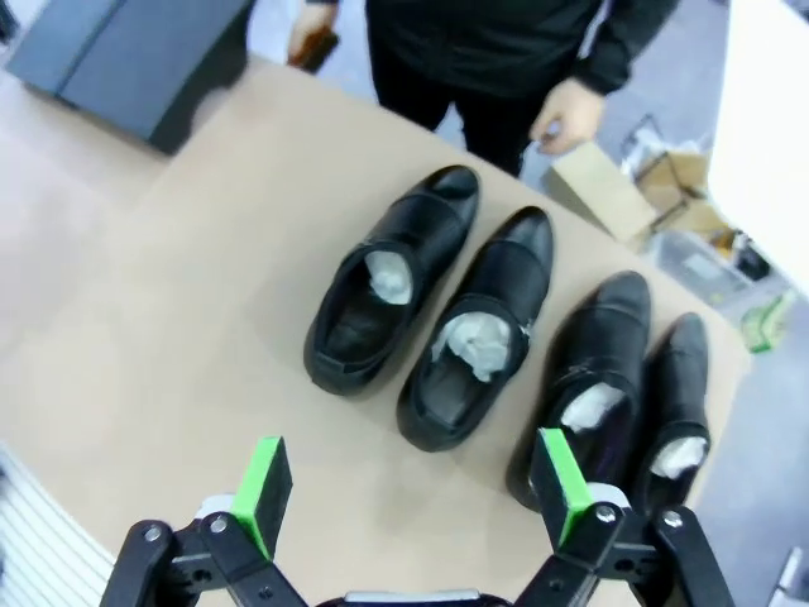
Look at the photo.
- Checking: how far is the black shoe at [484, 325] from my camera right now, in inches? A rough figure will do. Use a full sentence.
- In this image, the depth of the black shoe at [484, 325] is roughly 15 in.
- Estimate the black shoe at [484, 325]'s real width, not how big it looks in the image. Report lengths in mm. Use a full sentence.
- Edge to edge, the black shoe at [484, 325] spans 79 mm.
